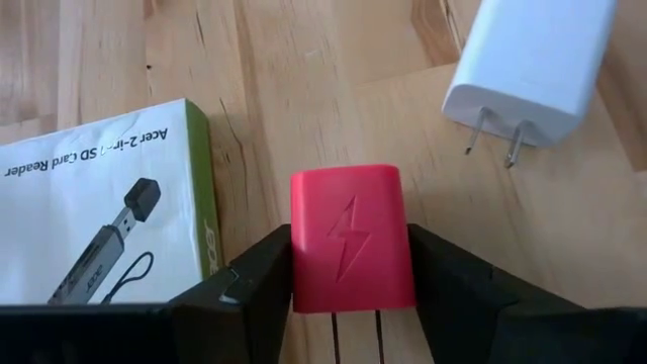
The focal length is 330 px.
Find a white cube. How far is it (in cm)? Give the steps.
Pixel: (526, 66)
Edge pixels: (462, 52), (591, 93)
Size in pixels = √((591 - 462)² + (93 - 52)²) = 135 px
Actual size ≈ 3.8 cm
Distance = focal length × actual size / size in pixels = 330 × 3.8 / 135 = 9.3 cm
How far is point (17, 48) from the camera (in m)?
0.16
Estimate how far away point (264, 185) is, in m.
0.13
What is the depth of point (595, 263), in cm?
10.7
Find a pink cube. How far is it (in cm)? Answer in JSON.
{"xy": [352, 240], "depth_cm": 8.7}
